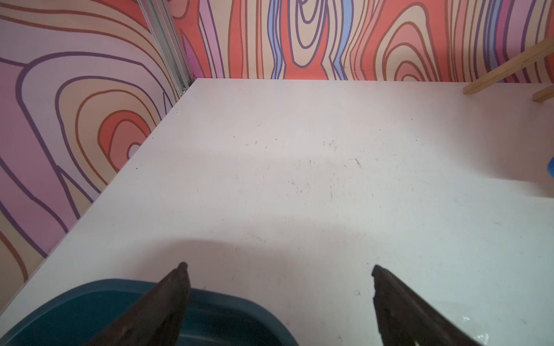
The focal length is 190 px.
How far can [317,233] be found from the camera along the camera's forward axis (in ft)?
0.607

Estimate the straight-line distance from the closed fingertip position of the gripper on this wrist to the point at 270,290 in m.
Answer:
0.075

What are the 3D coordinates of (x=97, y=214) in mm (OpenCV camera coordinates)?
(-198, 46, 213)

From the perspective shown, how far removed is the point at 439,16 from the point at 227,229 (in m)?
0.446

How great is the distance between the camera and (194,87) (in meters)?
0.389

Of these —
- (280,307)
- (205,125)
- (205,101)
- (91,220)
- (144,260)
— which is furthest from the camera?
(205,101)

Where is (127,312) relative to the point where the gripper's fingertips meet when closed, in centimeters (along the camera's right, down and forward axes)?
(-5.3, -0.3, -2.7)

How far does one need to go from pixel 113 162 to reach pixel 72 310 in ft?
0.833

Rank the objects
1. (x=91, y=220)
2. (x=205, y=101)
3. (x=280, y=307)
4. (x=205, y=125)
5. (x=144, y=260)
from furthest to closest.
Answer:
(x=205, y=101) → (x=205, y=125) → (x=91, y=220) → (x=144, y=260) → (x=280, y=307)

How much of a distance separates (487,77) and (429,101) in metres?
0.073

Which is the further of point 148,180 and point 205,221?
point 148,180

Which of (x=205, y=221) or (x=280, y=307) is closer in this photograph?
(x=280, y=307)

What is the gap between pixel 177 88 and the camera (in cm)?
43.4

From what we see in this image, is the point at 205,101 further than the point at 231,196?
Yes

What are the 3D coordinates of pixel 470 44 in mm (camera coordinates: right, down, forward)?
(331, -203, 331)

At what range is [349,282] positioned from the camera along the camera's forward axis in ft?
0.517

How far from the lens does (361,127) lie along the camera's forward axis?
282 millimetres

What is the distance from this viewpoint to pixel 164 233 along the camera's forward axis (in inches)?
7.66

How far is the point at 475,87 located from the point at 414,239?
0.293 metres

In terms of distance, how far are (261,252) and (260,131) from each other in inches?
6.58

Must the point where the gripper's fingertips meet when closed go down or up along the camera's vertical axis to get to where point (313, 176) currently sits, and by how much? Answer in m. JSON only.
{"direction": "up", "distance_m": 0.044}

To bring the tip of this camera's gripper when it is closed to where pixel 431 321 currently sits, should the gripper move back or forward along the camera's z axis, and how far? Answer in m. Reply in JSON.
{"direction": "back", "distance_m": 0.034}

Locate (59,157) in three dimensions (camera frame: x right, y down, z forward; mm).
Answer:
(-267, -15, 237)

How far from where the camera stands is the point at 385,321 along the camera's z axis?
0.085m

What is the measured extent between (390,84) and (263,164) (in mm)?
285

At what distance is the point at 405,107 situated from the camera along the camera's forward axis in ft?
1.004

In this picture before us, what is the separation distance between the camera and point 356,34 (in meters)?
0.349
